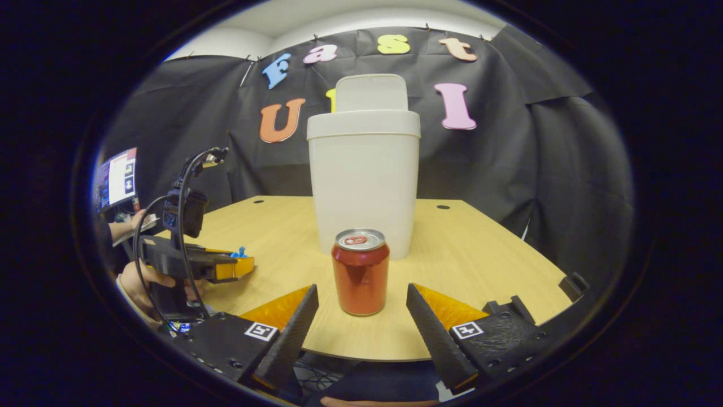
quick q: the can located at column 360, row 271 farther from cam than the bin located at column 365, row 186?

No

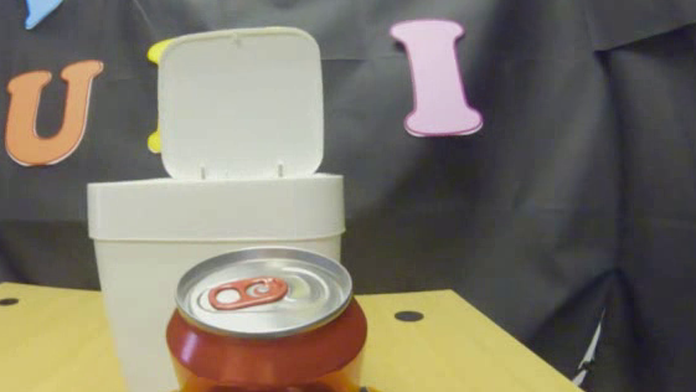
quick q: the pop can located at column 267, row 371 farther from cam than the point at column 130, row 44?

No

